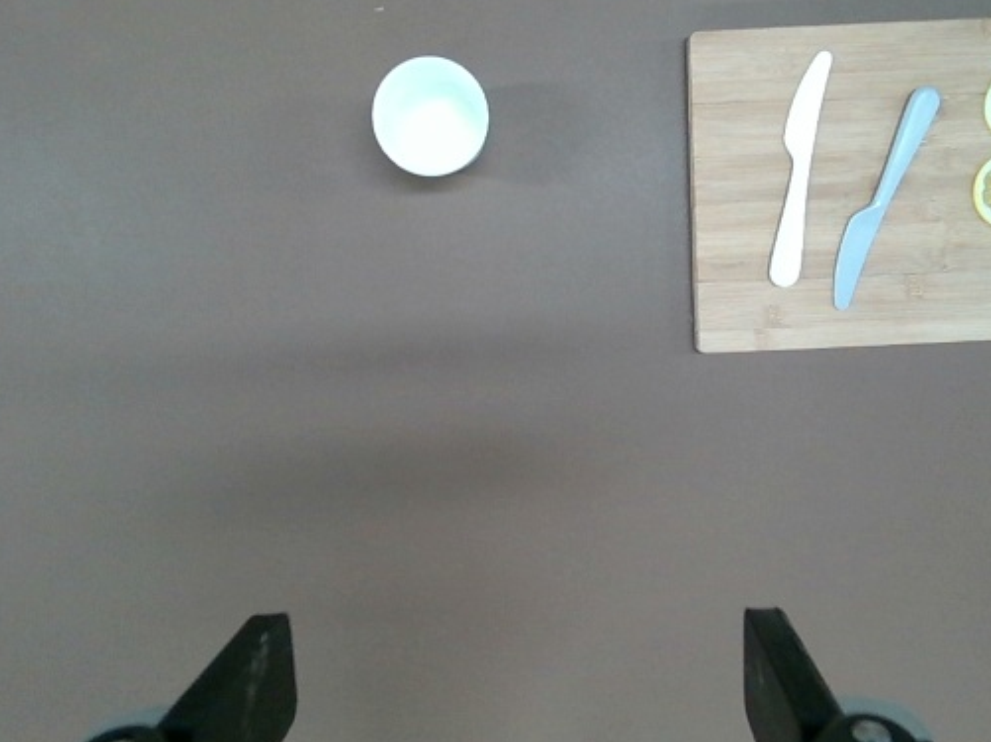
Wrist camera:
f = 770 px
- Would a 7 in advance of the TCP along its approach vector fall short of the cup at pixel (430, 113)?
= yep
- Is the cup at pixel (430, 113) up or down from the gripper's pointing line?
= up
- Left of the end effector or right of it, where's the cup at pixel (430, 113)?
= left
